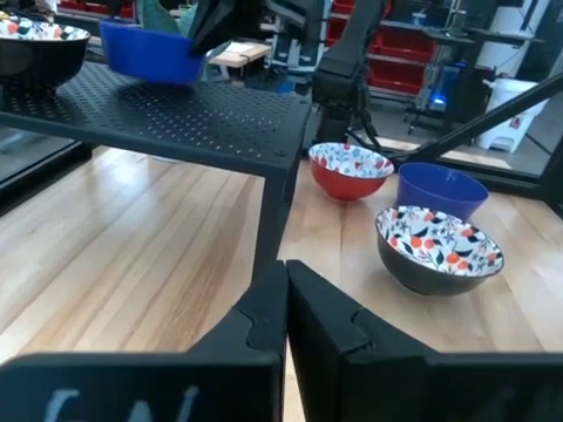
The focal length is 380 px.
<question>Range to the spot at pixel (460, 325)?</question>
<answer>36.4 centimetres</answer>
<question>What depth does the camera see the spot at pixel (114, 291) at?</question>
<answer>32.6 centimetres</answer>
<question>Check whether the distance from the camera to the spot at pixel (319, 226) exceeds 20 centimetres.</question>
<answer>yep</answer>
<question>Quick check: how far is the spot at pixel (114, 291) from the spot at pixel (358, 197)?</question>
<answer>33.1 centimetres</answer>
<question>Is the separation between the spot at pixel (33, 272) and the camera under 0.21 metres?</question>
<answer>nope</answer>
